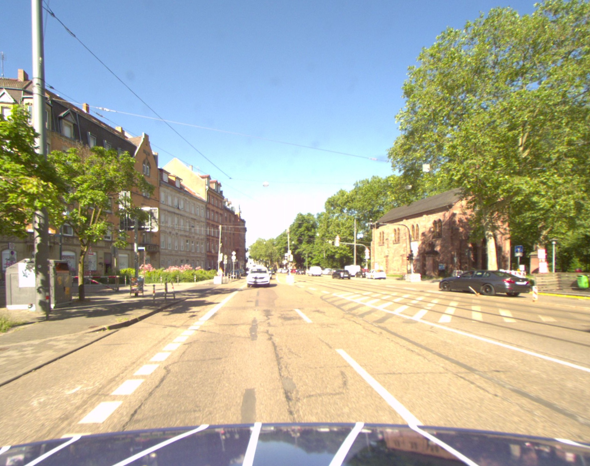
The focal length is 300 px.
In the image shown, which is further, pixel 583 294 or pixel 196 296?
pixel 583 294

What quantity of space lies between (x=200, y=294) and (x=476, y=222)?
27503 mm

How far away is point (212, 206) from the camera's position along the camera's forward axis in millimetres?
62063

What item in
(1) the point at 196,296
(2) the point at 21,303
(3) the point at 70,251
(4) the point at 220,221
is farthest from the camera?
(4) the point at 220,221

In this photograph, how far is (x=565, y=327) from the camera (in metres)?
9.46

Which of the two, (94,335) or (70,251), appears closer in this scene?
(94,335)

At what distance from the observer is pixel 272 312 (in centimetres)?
1179

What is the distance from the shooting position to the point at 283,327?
29.3 feet

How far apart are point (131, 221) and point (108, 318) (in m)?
8.53

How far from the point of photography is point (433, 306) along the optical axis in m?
13.9

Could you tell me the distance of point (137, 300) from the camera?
1426 cm

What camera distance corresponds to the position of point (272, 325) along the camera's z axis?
918 cm

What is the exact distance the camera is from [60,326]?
7525mm

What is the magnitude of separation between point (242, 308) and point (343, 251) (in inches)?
2529

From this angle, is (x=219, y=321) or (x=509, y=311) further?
(x=509, y=311)

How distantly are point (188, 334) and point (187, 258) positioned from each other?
46682 mm

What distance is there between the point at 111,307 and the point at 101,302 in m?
2.14

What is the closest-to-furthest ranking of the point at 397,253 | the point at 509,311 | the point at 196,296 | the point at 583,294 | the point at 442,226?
the point at 509,311, the point at 196,296, the point at 583,294, the point at 442,226, the point at 397,253

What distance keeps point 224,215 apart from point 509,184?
5541cm

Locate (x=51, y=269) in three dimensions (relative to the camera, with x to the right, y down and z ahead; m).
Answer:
(-8.66, 1.23, 9.62)

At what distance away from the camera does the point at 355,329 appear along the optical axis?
8603 millimetres

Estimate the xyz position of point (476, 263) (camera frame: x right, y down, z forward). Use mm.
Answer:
(23141, 4193, 42353)

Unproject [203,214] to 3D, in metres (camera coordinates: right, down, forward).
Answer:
(-18.38, -3.68, 58.57)
